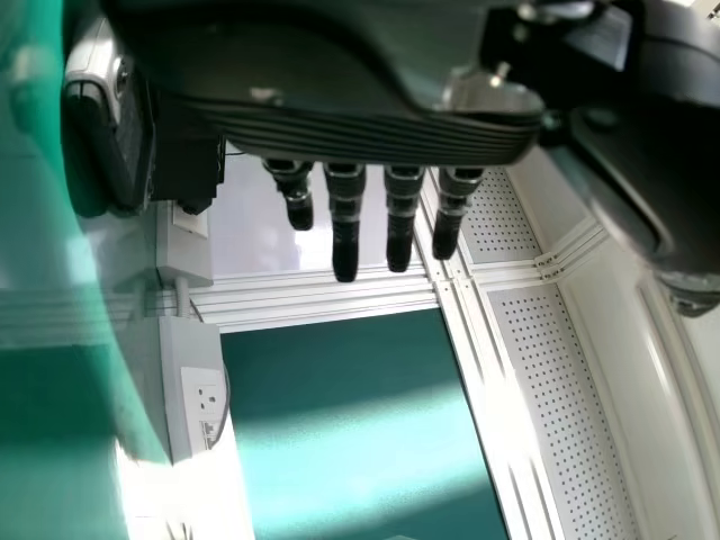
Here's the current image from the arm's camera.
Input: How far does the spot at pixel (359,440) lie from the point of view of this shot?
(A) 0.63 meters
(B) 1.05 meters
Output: A
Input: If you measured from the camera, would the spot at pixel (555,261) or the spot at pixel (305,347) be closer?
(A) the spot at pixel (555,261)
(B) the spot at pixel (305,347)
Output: B
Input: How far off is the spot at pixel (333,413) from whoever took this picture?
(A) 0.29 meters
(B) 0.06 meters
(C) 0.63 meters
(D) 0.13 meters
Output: C
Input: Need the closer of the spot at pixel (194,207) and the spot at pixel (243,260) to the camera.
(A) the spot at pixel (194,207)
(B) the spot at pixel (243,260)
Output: A
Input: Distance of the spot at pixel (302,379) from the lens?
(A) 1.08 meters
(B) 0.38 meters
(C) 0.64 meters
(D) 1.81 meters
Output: C
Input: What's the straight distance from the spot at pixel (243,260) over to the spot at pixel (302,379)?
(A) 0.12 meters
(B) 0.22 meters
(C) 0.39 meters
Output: B
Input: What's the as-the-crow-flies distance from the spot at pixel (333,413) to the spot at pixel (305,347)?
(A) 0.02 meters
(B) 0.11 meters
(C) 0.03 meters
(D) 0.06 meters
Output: B
